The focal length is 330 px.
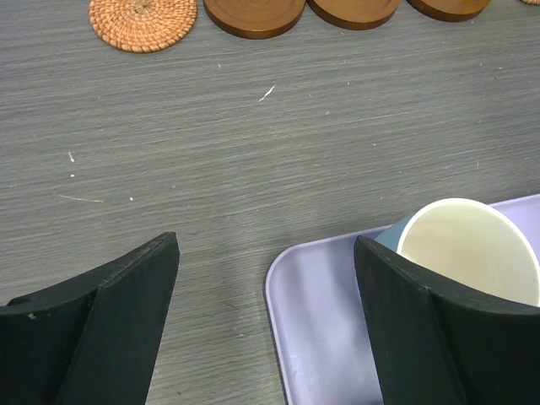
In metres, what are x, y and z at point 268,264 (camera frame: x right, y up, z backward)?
(-0.001, -0.050, -0.271)

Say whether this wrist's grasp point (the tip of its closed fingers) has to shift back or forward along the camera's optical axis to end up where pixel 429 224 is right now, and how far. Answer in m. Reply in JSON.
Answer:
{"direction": "forward", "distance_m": 0.058}

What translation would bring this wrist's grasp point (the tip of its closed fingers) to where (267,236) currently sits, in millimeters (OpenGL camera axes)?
(0, -11, -128)

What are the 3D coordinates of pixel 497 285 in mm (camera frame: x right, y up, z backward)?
(135, -49, -195)

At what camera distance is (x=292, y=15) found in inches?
13.33

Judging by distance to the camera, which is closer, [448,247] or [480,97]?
[448,247]

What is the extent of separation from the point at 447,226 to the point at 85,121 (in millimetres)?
306

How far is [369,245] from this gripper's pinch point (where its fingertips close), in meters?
0.046

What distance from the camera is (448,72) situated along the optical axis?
346 millimetres

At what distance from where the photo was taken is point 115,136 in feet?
0.965

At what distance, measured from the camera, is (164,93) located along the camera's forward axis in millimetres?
311

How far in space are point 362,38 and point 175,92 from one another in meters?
0.204

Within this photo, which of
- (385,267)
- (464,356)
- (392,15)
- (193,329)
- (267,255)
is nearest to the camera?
(464,356)

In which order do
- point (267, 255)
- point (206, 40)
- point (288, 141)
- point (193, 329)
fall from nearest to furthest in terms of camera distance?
point (193, 329), point (267, 255), point (288, 141), point (206, 40)

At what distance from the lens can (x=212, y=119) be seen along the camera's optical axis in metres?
0.307

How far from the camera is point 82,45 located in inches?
12.61

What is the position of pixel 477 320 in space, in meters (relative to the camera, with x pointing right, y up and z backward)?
(0.039, -0.022, -0.062)

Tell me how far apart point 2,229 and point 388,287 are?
29.7 cm

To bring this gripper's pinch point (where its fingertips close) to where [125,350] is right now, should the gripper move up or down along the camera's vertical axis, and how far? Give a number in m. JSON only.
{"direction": "down", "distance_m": 0.026}

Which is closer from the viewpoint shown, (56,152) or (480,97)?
(56,152)

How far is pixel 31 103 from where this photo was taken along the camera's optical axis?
0.297m

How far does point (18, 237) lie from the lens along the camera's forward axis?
26.1cm

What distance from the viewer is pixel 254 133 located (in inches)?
12.04

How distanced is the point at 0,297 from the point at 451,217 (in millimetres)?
323

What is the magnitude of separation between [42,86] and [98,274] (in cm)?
29.4

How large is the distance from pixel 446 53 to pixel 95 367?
0.412 m

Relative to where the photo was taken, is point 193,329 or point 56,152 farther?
point 56,152
